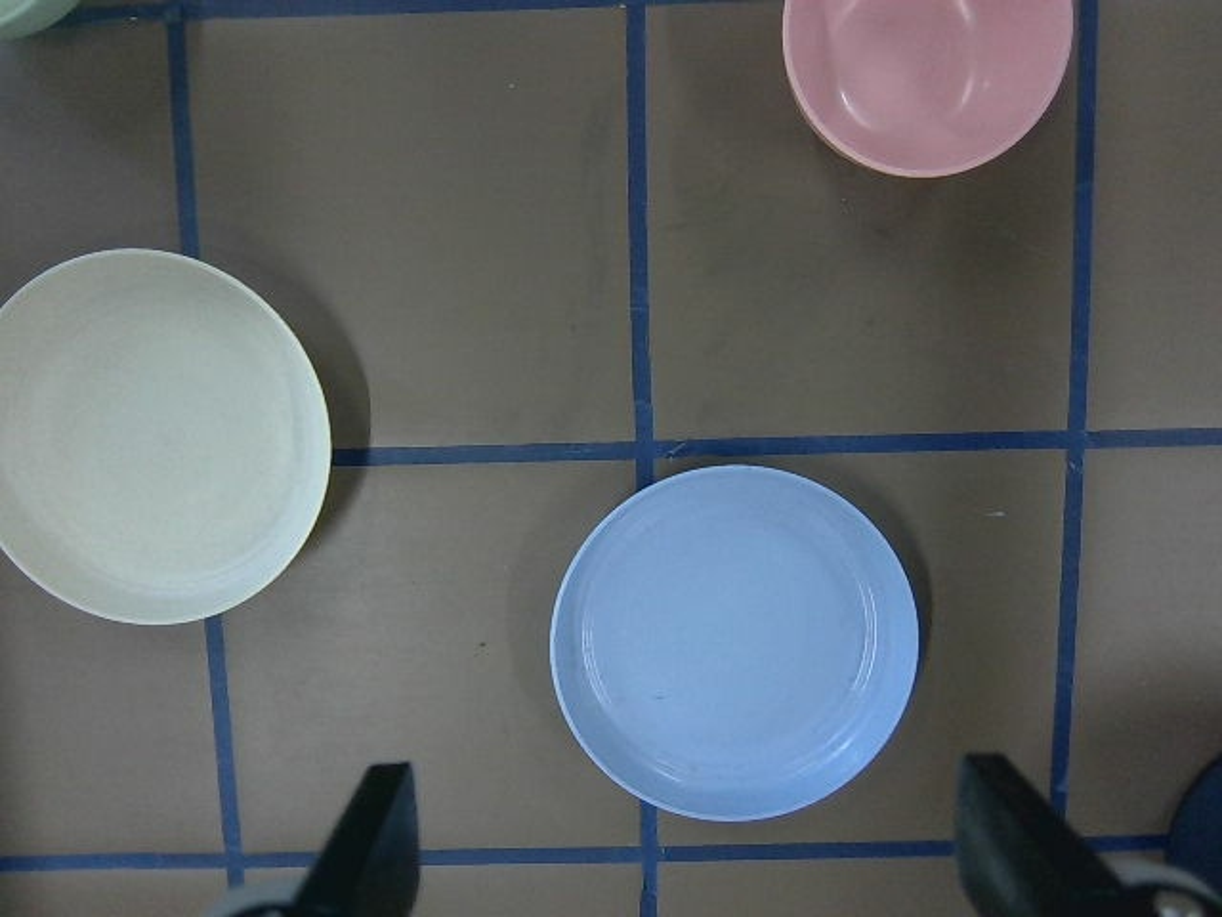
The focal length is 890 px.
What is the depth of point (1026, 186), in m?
0.476
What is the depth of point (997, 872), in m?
0.131
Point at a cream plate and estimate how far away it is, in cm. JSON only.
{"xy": [155, 434], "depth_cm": 49.0}
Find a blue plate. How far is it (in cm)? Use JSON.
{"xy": [737, 642], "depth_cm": 50.4}
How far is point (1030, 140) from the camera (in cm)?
47.3
